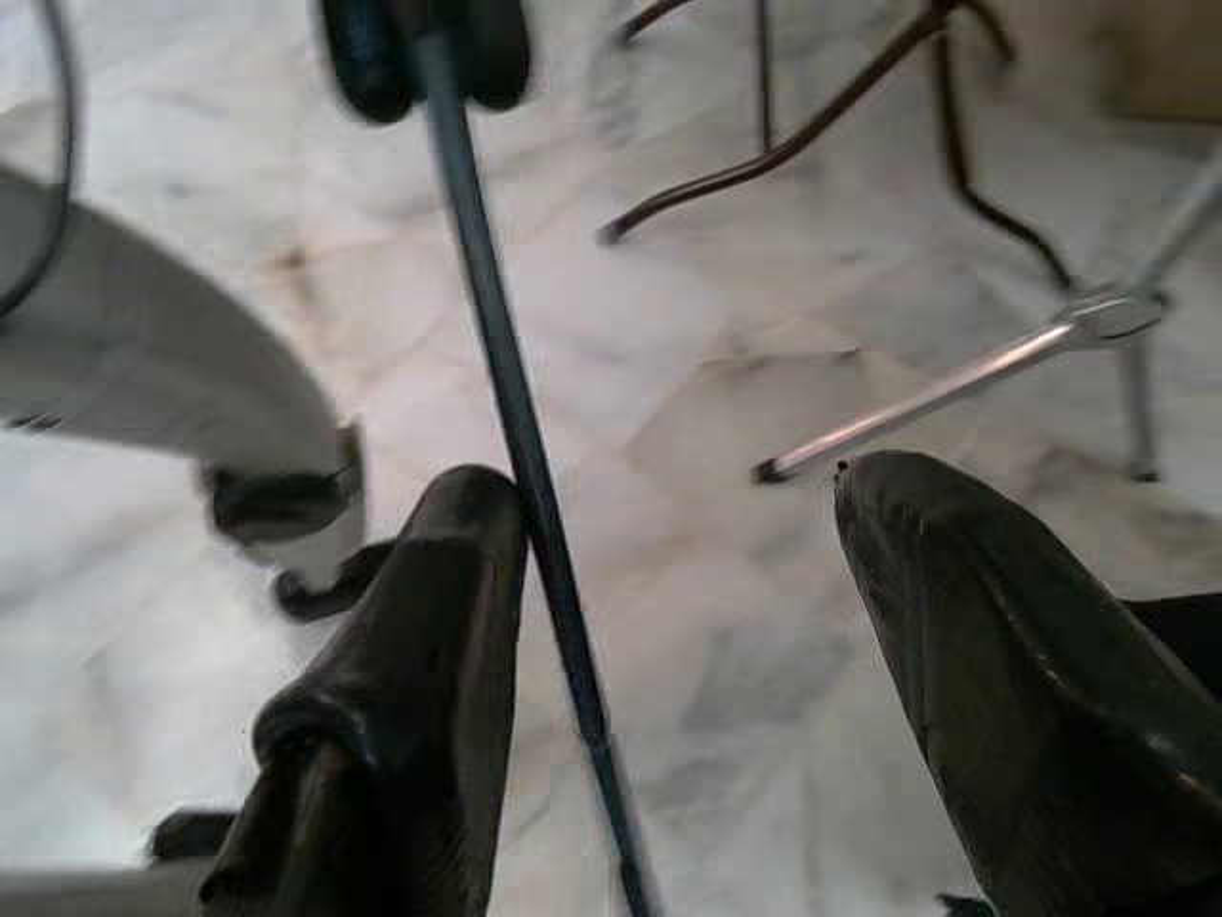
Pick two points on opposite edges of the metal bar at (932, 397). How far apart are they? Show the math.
Actual span: about 35.1 cm
Opposite edges: (755, 481), (1076, 329)
Span in pixels = sqrt((1076 - 755)^2 + (481 - 329)^2) = 355 px
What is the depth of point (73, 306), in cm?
28.7
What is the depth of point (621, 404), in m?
0.921
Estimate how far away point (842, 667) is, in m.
0.808
